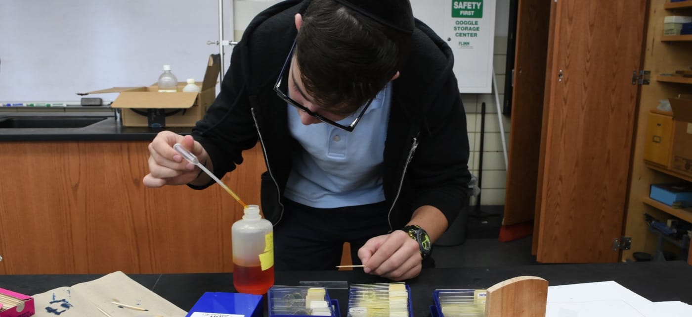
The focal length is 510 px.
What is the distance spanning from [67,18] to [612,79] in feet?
9.05

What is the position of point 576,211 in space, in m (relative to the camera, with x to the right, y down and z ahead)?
(1.17, 0.27, 2.58)

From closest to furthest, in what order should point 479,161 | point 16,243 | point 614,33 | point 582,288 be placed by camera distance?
point 582,288 < point 16,243 < point 614,33 < point 479,161

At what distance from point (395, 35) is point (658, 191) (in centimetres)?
229

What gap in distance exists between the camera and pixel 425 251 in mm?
1008

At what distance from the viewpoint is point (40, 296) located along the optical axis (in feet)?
2.83

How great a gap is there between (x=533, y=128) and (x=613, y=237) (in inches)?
30.6

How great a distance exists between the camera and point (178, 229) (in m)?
2.05

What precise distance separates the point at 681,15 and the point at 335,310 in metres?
2.44

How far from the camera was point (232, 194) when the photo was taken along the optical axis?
952 mm

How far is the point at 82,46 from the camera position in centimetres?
268

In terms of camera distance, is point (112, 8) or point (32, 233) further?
point (112, 8)

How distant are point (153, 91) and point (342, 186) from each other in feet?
4.30

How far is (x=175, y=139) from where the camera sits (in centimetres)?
98

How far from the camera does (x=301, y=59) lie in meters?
0.73

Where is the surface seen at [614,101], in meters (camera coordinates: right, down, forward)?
(1.31, -0.28, 2.47)

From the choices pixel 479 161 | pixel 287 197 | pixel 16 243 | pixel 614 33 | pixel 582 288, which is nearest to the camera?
pixel 582 288

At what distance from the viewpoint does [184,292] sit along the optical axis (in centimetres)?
91

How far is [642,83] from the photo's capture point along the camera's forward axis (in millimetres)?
2453

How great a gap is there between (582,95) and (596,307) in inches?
72.0

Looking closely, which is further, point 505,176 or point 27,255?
point 505,176

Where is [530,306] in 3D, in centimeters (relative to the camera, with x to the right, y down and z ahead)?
(20, 16, 55)

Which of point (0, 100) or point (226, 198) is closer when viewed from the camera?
point (226, 198)
